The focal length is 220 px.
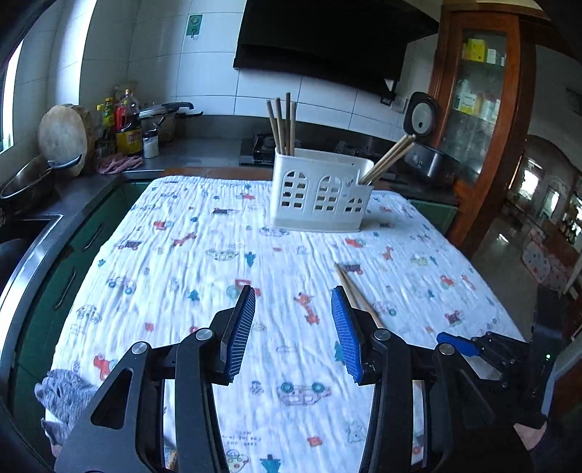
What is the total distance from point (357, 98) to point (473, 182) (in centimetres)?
79.6

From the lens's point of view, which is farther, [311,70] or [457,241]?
[457,241]

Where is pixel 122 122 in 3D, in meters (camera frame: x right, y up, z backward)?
(-0.684, 0.448, -0.612)

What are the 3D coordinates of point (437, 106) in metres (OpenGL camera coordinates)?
(0.860, 0.771, -0.973)

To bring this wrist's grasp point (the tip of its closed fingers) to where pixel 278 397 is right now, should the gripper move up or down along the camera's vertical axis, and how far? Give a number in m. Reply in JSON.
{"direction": "down", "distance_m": 0.127}

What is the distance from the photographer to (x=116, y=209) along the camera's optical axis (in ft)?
1.925

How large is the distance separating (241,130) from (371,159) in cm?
68.0

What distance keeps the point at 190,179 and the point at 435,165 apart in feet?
3.530

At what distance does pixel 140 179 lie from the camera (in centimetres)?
62.8

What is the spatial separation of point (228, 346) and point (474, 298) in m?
0.473

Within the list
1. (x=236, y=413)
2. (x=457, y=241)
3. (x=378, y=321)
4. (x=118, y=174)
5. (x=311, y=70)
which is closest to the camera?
(x=236, y=413)

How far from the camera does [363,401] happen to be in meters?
0.183

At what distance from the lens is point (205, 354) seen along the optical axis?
6.7 centimetres

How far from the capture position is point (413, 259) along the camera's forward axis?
0.406 m

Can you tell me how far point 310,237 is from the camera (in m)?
0.418

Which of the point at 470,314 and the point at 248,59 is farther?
the point at 248,59

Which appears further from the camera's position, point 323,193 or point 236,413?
point 323,193

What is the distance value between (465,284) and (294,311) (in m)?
0.371

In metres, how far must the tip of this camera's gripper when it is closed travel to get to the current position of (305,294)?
0.179

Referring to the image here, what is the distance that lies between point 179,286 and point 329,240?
273mm

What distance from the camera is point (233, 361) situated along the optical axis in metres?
0.072

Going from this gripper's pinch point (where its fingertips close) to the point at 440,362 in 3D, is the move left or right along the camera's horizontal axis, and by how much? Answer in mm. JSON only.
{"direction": "right", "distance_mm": 52}

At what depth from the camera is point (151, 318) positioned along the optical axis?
0.221 m

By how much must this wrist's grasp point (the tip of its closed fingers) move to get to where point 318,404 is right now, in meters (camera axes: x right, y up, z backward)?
(0.025, -0.136, -0.048)

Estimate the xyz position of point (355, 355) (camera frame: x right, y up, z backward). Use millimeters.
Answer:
(23, -44, -71)

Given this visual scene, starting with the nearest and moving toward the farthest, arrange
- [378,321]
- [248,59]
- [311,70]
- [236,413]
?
[236,413] → [378,321] → [248,59] → [311,70]

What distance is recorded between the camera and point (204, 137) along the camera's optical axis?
101.7 cm
